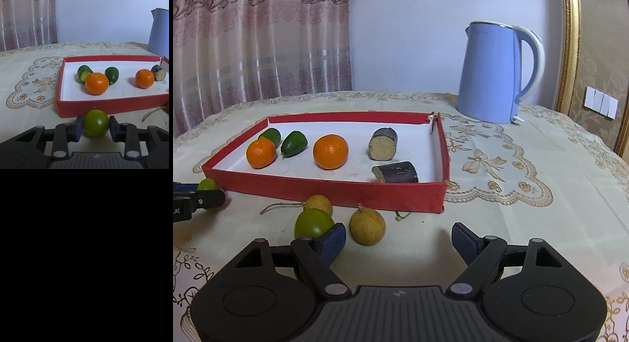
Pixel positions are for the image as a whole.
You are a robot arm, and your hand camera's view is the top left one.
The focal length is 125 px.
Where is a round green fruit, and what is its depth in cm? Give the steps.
Position in the image: (96, 123)
Edges: (95, 137), (96, 109)
Size in the image = √((96 − 95)² + (137 − 109)²) = 28 px
Real size ≈ 3.3 cm
Distance = focal length × real size ÷ size in the image = 125 × 3.3 ÷ 28 = 14.7 cm
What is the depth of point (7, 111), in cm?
18.6
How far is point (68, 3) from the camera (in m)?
1.026
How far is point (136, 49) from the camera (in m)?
0.571
